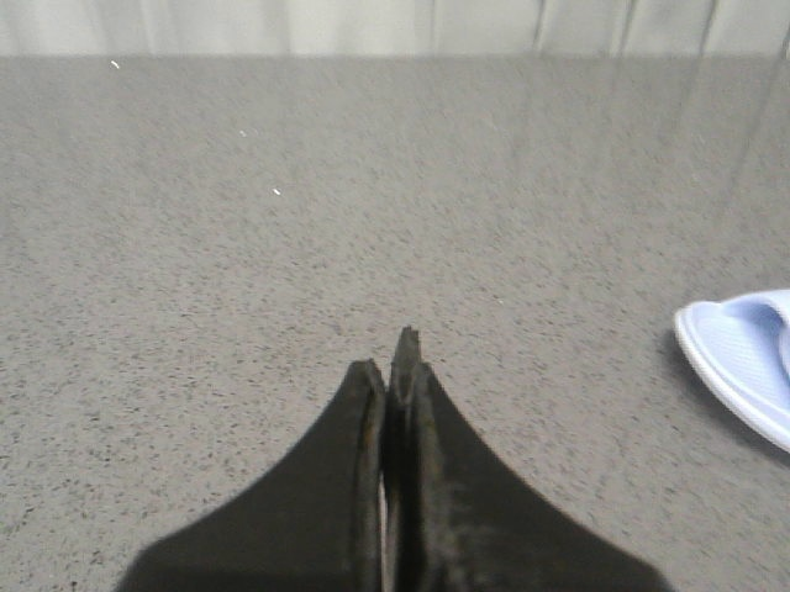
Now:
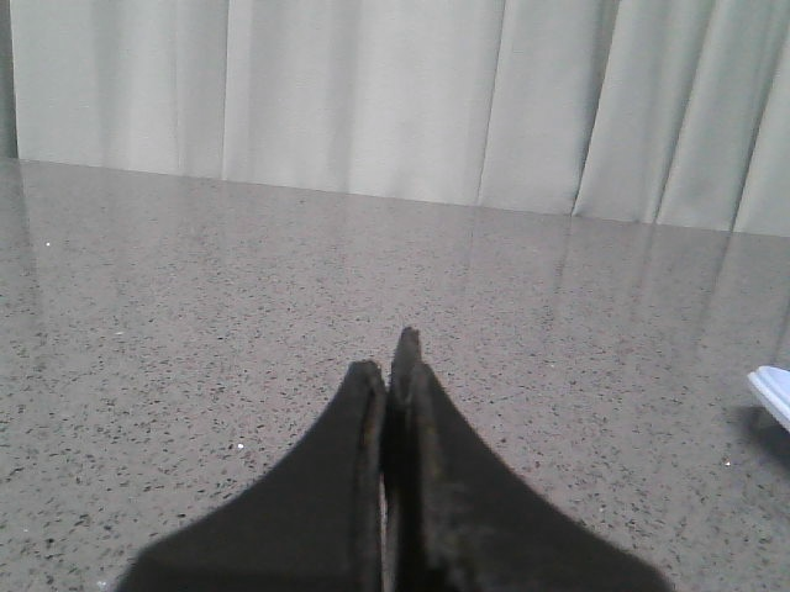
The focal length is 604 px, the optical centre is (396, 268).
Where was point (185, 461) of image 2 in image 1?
[174, 481]
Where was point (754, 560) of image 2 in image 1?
[659, 515]
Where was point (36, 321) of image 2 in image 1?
[2, 320]
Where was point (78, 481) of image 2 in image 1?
[85, 519]
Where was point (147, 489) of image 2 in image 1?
[146, 518]
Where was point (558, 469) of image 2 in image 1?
[499, 434]
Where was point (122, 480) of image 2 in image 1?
[123, 512]
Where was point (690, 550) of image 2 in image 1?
[605, 511]
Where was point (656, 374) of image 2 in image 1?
[597, 297]
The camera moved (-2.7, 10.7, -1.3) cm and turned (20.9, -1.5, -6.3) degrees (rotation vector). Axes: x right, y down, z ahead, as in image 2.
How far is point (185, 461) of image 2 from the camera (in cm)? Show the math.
Match in image 1: (174, 481)
Lens distortion: small
Corrected for the turn = (174, 481) rotated by (-20.9, 1.5, 6.3) degrees = (104, 741)
Parallax in y = 741 - 461 = 280 px
Pixels from centre = 741 - 268 = 473 px
Depth = (focal length · move down - pixels from centre · move ahead) / parallax = (604 · 10.7 - 473 · (-1.3)) / 280 = (6462.8 - (-614.9)) / 280 = 7077.7 / 280 = 25.3 cm
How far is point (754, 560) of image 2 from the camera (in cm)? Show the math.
Match in image 1: (659, 515)
Lens distortion: small
Corrected for the turn = (659, 515) rotated by (-20.9, 1.5, 6.3) degrees = (704, 882)
Parallax in y = 882 - 560 = 322 px
Pixels from centre = 882 - 268 = 614 px
Depth = (focal length · move down - pixels from centre · move ahead) / parallax = (604 · 10.7 - 614 · (-1.3)) / 322 = (6462.8 - (-798.2)) / 322 = 7261 / 322 = 22.5 cm
